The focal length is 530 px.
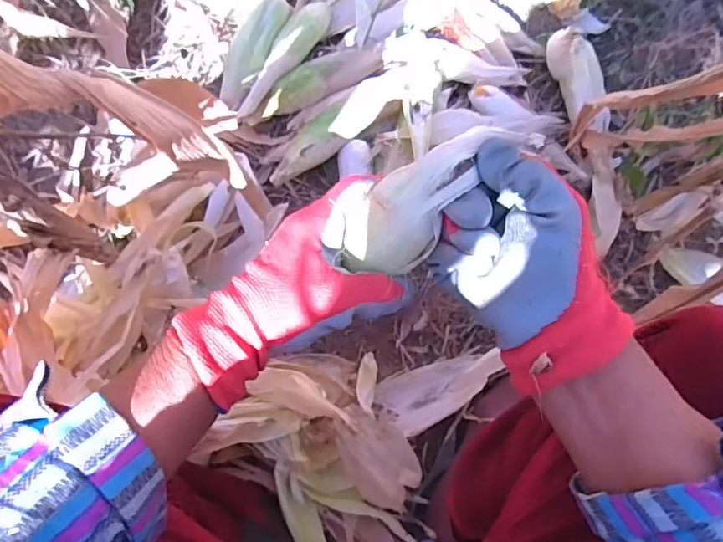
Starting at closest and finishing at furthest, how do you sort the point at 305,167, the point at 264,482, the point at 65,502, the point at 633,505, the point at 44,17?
the point at 65,502
the point at 633,505
the point at 264,482
the point at 305,167
the point at 44,17

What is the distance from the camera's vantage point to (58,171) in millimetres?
779

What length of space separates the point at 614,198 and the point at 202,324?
57.7cm

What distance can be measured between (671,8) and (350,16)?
1.640ft

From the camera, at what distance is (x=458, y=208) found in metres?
0.277

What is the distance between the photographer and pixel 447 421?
0.688m

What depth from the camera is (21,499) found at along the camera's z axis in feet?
0.764

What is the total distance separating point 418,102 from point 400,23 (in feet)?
0.503

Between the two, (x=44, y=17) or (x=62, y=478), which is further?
(x=44, y=17)

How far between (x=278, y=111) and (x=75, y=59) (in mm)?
366

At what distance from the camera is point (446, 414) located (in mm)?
665

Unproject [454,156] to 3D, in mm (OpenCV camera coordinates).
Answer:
(48, -58, 269)

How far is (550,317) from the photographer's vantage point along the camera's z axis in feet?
0.910

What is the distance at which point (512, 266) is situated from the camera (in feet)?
0.902

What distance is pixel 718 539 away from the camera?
25.8 cm

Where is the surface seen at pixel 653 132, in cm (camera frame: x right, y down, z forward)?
(33.1, -15.7, 59.8)

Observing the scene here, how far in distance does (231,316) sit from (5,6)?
759 millimetres

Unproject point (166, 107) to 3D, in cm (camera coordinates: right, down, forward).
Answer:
(-13.9, -11.7, 37.6)

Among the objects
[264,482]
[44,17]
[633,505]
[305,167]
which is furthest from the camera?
[44,17]

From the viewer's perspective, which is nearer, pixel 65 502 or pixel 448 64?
pixel 65 502

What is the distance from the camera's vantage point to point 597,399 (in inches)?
10.89

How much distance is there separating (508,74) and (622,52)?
231 millimetres
